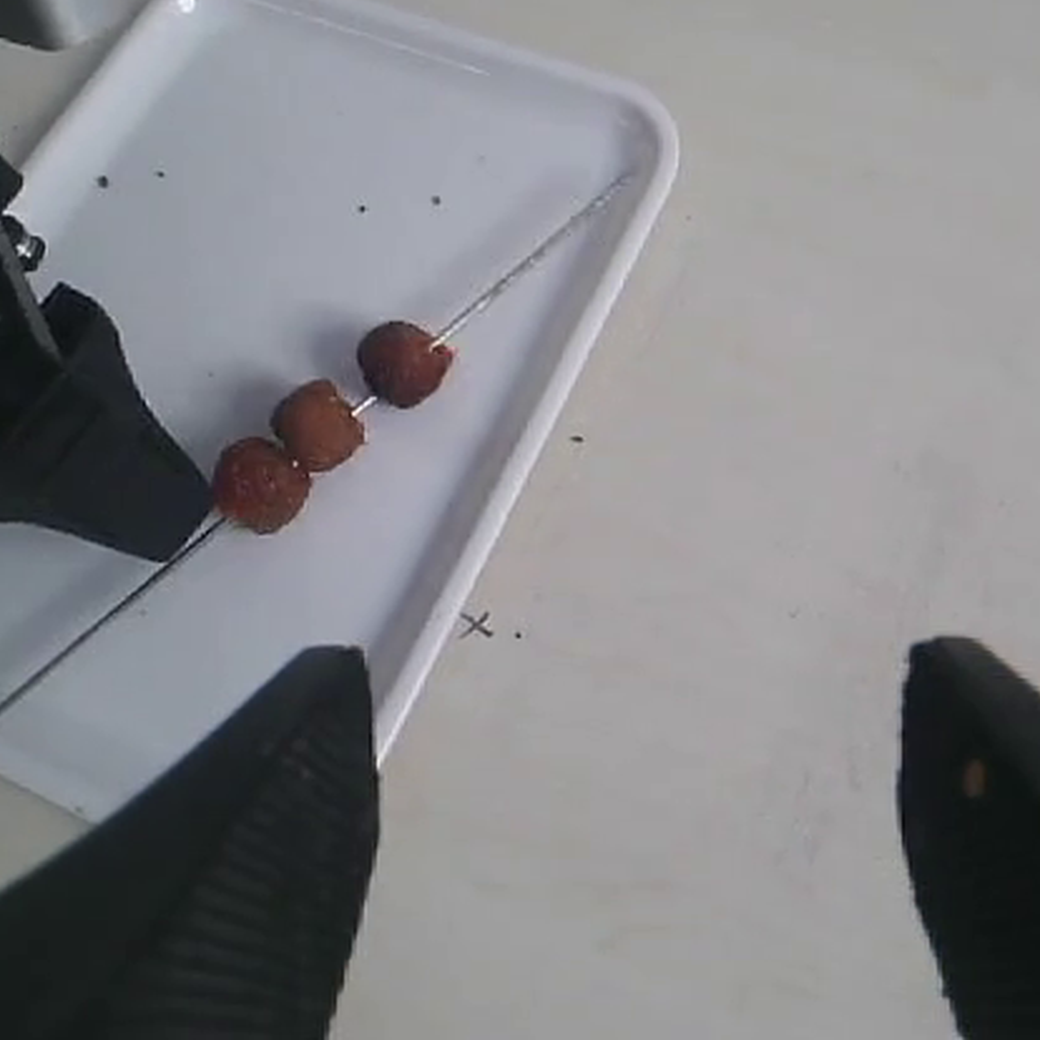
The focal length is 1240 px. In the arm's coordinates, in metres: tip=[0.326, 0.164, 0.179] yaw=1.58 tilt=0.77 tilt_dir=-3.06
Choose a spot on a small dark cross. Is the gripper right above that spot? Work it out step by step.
Small dark cross: at (481, 624)
Where the gripper would land: (668, 857)
Error right in the picture ≈ -0.050 m
Error up in the picture ≈ 0.058 m
Picture right, in the arm's axes = (cos(yaw), sin(yaw)) = (cos(1.58), sin(1.58)) = (-0.009, 1.000)
Picture up, in the arm's axes = (-sin(yaw), cos(yaw)) = (-1.000, -0.009)
Move = error right × picture right + error up × picture up = -0.050 × (-0.009, 1.000) + 0.058 × (-1.000, -0.009) = (-0.058, -0.051) m
Target = tip + move = (0.326, 0.164) + (-0.058, -0.051) = (0.268, 0.113) m
Length of the move = √((-0.058)² + (-0.051)²) = 0.077 m
Lined up (within 0.02 m)? 0.077 ≥ 0.02, so no
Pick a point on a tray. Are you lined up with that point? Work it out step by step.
Tray: at (254, 99)
Where the gripper would land: (668, 857)
Error right in the picture ≈ -0.140 m
Error up in the picture ≈ 0.240 m
Picture right, in the arm's axes = (cos(yaw), sin(yaw)) = (cos(1.58), sin(1.58)) = (-0.009, 1.000)
Picture up, in the arm's axes = (-sin(yaw), cos(yaw)) = (-1.000, -0.009)
Move = error right × picture right + error up × picture up = -0.140 × (-0.009, 1.000) + 0.240 × (-1.000, -0.009) = (-0.239, -0.142) m
Target = tip + move = (0.326, 0.164) + (-0.239, -0.142) = (0.087, 0.022) m
Length of the move = √((-0.239)² + (-0.142)²) = 0.278 m
Lined up (within 0.02 m)? 0.278 ≥ 0.02, so no
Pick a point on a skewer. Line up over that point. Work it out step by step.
Skewer: at (498, 290)
Where the gripper would land: (668, 857)
Error right in the picture ≈ -0.052 m
Error up in the picture ≈ 0.163 m
Picture right, in the arm's axes = (cos(yaw), sin(yaw)) = (cos(1.58), sin(1.58)) = (-0.009, 1.000)
Picture up, in the arm's axes = (-sin(yaw), cos(yaw)) = (-1.000, -0.009)
Move = error right × picture right + error up × picture up = -0.052 × (-0.009, 1.000) + 0.163 × (-1.000, -0.009) = (-0.163, -0.053) m
Target = tip + move = (0.326, 0.164) + (-0.163, -0.053) = (0.163, 0.111) m
Length of the move = √((-0.163)² + (-0.053)²) = 0.171 m
Lined up to begin with (within 0.02 m)? 0.171 ≥ 0.02, so no
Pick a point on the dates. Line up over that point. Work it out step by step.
Dates: at (320, 425)
Where the gripper would land: (668, 857)
Error right in the picture ≈ -0.095 m
Error up in the picture ≈ 0.108 m
Picture right, in the arm's axes = (cos(yaw), sin(yaw)) = (cos(1.58), sin(1.58)) = (-0.009, 1.000)
Picture up, in the arm's axes = (-sin(yaw), cos(yaw)) = (-1.000, -0.009)
Move = error right × picture right + error up × picture up = -0.095 × (-0.009, 1.000) + 0.108 × (-1.000, -0.009) = (-0.107, -0.096) m
Target = tip + move = (0.326, 0.164) + (-0.107, -0.096) = (0.219, 0.068) m
Length of the move = √((-0.107)² + (-0.096)²) = 0.144 m
Lined up to begin with (within 0.02 m)? 0.144 ≥ 0.02, so no
